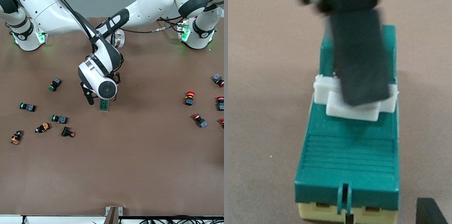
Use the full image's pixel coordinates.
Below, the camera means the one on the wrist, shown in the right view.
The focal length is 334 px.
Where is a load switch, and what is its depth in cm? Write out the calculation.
Location: (349, 157)
Edge pixels: (307, 126), (398, 126)
Span in the image = 398 − 307 = 91 px
True span ≈ 4.3 cm
Distance from the camera = focal length × true span / span in the image = 334 × 4.3 / 91 = 15.8 cm
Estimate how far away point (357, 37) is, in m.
0.14
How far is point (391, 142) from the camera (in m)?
0.15
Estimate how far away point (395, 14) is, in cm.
30.5
